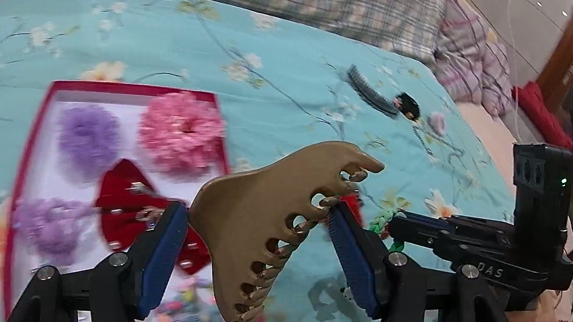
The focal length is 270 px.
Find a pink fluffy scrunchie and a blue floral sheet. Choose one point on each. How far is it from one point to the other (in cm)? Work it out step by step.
Pink fluffy scrunchie: at (181, 128), depth ~ 26.6 cm
Blue floral sheet: at (275, 74), depth ~ 43.6 cm
Difference across the image ~ 14.4 cm
Depth difference = 43.6 - 26.6 = 17.0 cm
Total distance = sqrt(difference across the image**2 + depth difference**2) = sqrt(14.4**2 + 17.0**2) = 22.3 cm
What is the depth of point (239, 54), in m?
0.423
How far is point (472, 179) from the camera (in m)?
0.426
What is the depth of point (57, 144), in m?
0.230
